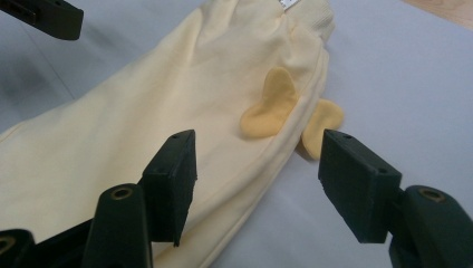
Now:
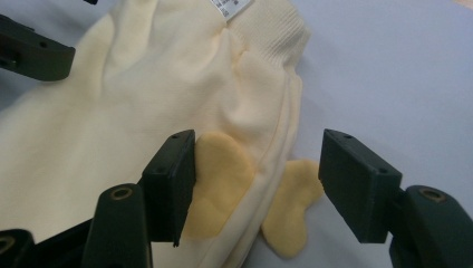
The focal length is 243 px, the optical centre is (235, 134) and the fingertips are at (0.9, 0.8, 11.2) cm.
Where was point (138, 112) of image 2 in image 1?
[227, 63]
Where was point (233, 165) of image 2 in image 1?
[290, 88]
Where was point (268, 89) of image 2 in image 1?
[311, 49]
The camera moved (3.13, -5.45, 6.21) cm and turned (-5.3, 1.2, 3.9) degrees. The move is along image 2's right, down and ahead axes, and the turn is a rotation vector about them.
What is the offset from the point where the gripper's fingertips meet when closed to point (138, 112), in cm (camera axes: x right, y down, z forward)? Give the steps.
In image 1: (227, 63)
Lens distortion: small
Corrected for the turn = (227, 63) rotated by (5.3, -1.2, -3.9) degrees = (216, 39)
Disparity in x = 216 − 138 = 78 px
Pixels from centre = 216 − 235 = -19 px
Depth = (focal length × move right − pixels from centre × move ahead) ÷ disparity = (243 × 3.13 − (-19) × 6.21) ÷ 78 = (760.59 − (-117.99)) ÷ 78 = 878.58 ÷ 78 = 11.3 cm
Right of the camera = (x − centre x) × depth ÷ focal length = (138 − 235) × 11.3 ÷ 243 = -4.5 cm
Down from the camera = (y − centre y) × depth ÷ focal length = (112 − 134) × 11.3 ÷ 243 = -1.0 cm
From the fingertips = (right, down, depth) − fingertips = (-4.5, -1.0, 11.3) − (0.9, 0.8, 11.2) = (-5.4, -1.8, 0.1) cm
Between the fingers? no
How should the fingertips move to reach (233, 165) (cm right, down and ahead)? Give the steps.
In image 1: (290, 88)
Lens distortion: small
Corrected for the turn = (290, 88) rotated by (5.3, -1.2, -3.9) degrees = (282, 61)
Disparity in y = 61 − 165 = -104 px
Pixels from centre = 61 − 134 = -73 px
Depth = (focal length × move down − pixels from centre × move ahead) ÷ disparity = (243 × (-5.45) − (-73) × 6.21) ÷ (-104) = (-1324.35 − (-453.33)) ÷ (-104) = -871.02 ÷ (-104) = 8.4 cm
Right of the camera = (x − centre x) × depth ÷ focal length = (233 − 235) × 8.4 ÷ 243 = -0.1 cm
Down from the camera = (y − centre y) × depth ÷ focal length = (165 − 134) × 8.4 ÷ 243 = 1.1 cm
From the fingertips = (right, down, depth) − fingertips = (-0.1, 1.1, 8.4) − (0.9, 0.8, 11.2) = (-1.0, 0.3, -2.8) cm
Between the fingers? maybe
